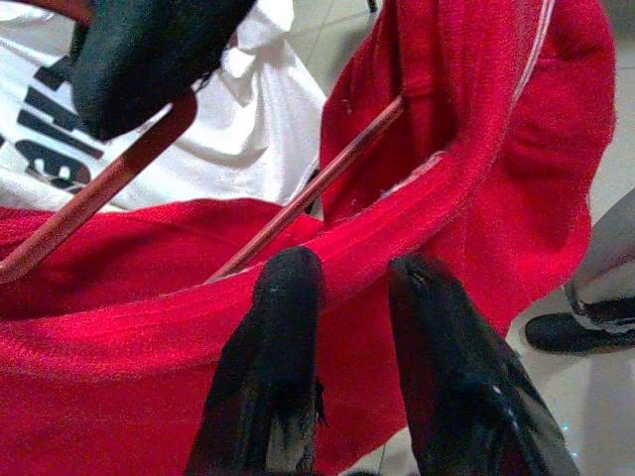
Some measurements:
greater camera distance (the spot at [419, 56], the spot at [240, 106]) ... The spot at [240, 106]
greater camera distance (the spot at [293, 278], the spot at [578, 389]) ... The spot at [578, 389]
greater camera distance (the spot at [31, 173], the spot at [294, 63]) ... The spot at [294, 63]
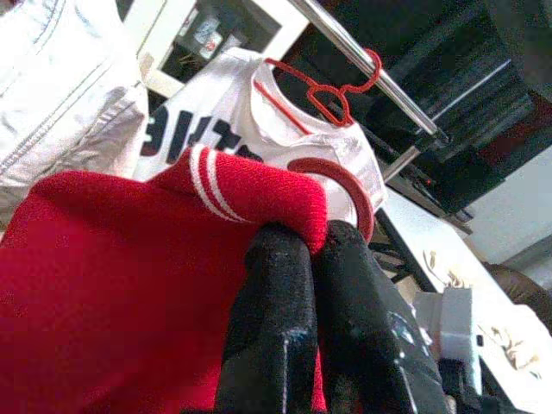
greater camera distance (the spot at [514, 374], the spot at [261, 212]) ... The spot at [514, 374]
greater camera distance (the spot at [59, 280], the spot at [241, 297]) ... The spot at [59, 280]
